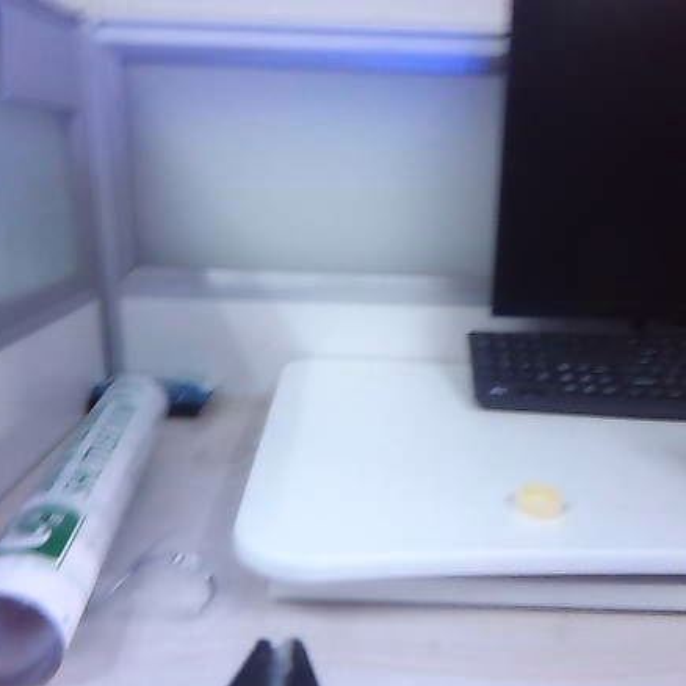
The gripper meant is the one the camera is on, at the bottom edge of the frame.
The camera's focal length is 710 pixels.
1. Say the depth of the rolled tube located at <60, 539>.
Approximately 44.5 centimetres.
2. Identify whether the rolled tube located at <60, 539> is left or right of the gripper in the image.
Left.
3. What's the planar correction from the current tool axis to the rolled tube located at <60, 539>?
Left: 17.6 centimetres; down: 22.4 centimetres.
